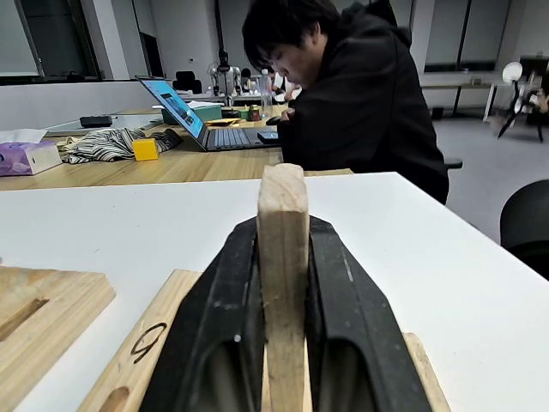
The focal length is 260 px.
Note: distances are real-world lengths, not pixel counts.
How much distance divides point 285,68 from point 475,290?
75.3cm

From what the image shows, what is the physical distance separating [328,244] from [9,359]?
0.19 metres

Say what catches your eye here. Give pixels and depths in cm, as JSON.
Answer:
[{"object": "short crossbar", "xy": [283, 192], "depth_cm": 6.9}]

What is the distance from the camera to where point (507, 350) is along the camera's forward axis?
6.55 inches

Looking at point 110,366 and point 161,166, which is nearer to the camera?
point 110,366

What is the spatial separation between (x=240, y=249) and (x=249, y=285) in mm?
13

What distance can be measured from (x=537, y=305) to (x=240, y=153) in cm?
64.4

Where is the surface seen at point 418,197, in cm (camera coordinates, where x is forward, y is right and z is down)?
(38.3, 20.3, -2.6)

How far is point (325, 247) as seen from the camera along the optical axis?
0.07 m

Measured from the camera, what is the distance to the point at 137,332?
177mm

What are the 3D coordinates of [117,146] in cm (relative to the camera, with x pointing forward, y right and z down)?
(69.2, -43.1, -18.4)

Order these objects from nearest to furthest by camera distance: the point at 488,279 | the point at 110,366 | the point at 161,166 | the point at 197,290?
the point at 197,290 < the point at 110,366 < the point at 488,279 < the point at 161,166

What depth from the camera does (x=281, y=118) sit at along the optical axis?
0.68 metres

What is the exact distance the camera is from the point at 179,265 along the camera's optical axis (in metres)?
0.25

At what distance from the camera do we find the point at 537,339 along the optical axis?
172mm

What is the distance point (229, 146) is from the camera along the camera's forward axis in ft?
2.46

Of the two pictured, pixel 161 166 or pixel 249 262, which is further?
pixel 161 166

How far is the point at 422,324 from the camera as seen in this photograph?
0.19m
